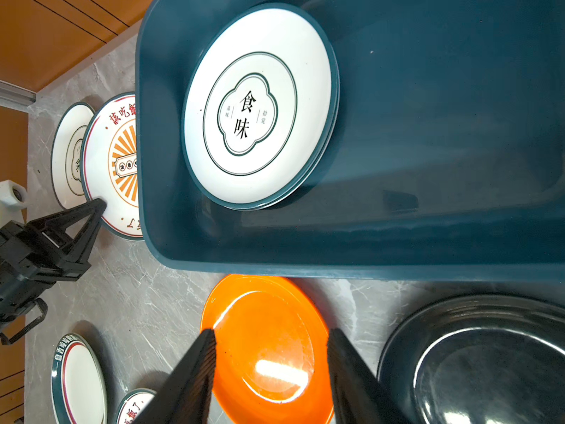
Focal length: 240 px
Do you think pixel (506,220) or pixel (376,316) is closer to the camera? Tell me briefly.
I'd say pixel (506,220).
Which one is closer to the lens, pixel (22,94) or pixel (544,299), in this image? Tell me briefly.
Pixel (544,299) is closer to the camera.
Pixel (245,80) and pixel (529,322): which is further from the camera? Tell me briefly.
Pixel (245,80), by depth.
Pixel (281,71) — depth? No need to be exact. Tell me briefly.
Estimated at 0.21 m.
